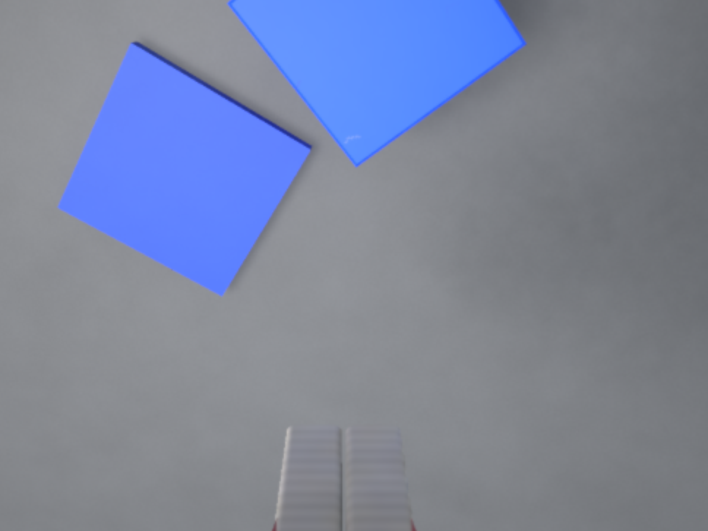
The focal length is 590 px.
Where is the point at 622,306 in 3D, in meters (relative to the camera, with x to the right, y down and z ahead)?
(0.082, 0.012, 0.185)

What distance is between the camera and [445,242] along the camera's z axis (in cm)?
17.7

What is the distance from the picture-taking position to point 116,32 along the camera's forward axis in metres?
0.153

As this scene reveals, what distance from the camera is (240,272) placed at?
18.4cm

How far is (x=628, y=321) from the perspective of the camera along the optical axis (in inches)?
7.35

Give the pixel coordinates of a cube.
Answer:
[378, 13]

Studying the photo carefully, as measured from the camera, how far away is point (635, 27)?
14.8 centimetres

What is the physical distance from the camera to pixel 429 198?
171 millimetres

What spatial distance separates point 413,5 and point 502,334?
11.3cm

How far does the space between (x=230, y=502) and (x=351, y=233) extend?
118 mm

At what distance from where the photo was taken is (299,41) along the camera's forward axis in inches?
4.46

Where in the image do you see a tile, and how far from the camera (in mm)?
[182, 170], 165 mm

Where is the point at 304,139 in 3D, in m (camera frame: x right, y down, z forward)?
(-0.014, -0.036, 0.164)

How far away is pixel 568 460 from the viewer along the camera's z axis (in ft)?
0.695
